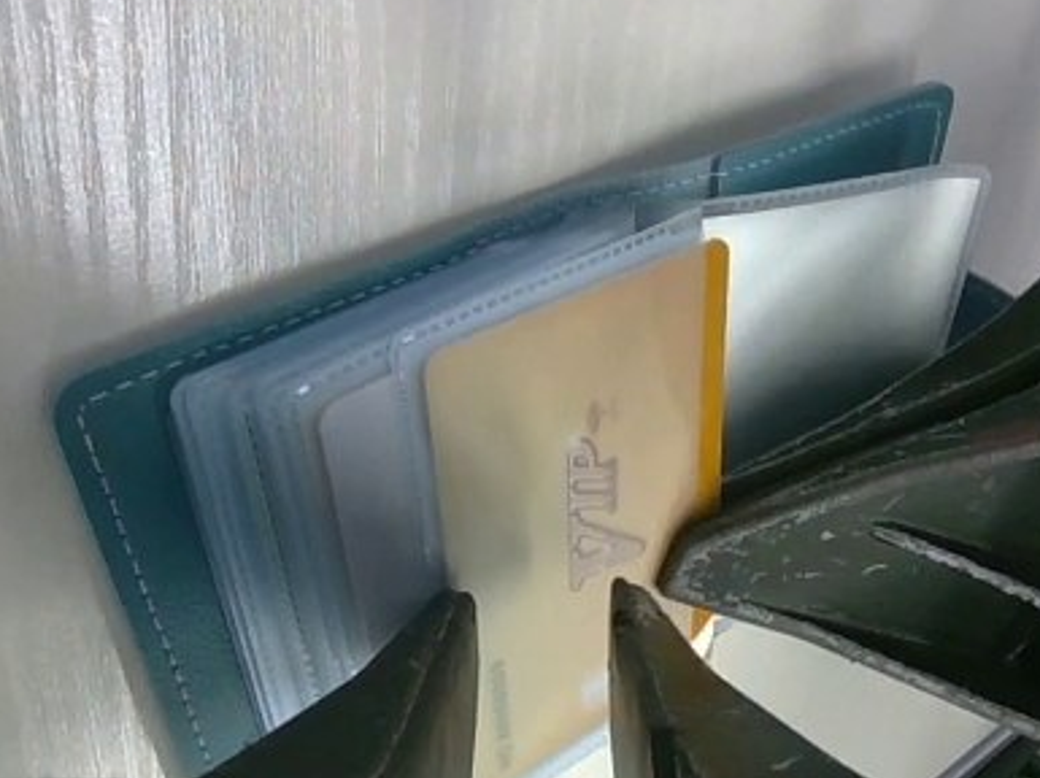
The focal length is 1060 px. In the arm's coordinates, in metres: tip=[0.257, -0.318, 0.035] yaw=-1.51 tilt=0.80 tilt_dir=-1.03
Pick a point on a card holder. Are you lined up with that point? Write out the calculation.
Card holder: pixel (112, 414)
Spot straight below the gripper: (486, 579)
Error right in the picture ~ -0.044 m
Error up in the picture ~ 0.038 m
Picture right, in the arm's axes = (cos(yaw), sin(yaw)) = (cos(-1.51), sin(-1.51)) = (0.061, -0.998)
Picture up, in the arm's axes = (-sin(yaw), cos(yaw)) = (0.998, 0.061)
Move = error right * picture right + error up * picture up = -0.044 * (0.061, -0.998) + 0.038 * (0.998, 0.061) = (0.035, 0.046) m
Goal = tip + move = (0.257, -0.318) + (0.035, 0.046) = (0.292, -0.272) m
Length of the move = sqrt(0.035**2 + 0.046**2) = 0.058 m
Lined up (within 0.02 m)? 0.058 >= 0.02, so no
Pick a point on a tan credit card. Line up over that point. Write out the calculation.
Tan credit card: pixel (579, 414)
Spot straight below the gripper: (486, 579)
Error right in the picture ~ 0.016 m
Error up in the picture ~ 0.022 m
Picture right, in the arm's axes = (cos(yaw), sin(yaw)) = (cos(-1.51), sin(-1.51)) = (0.061, -0.998)
Picture up, in the arm's axes = (-sin(yaw), cos(yaw)) = (0.998, 0.061)
Move = error right * picture right + error up * picture up = 0.016 * (0.061, -0.998) + 0.022 * (0.998, 0.061) = (0.023, -0.015) m
Goal = tip + move = (0.257, -0.318) + (0.023, -0.015) = (0.280, -0.333) m
Length of the move = sqrt(0.023**2 + (-0.015)**2) = 0.027 m
Lined up before moving (within 0.02 m)? 0.027 >= 0.02, so no
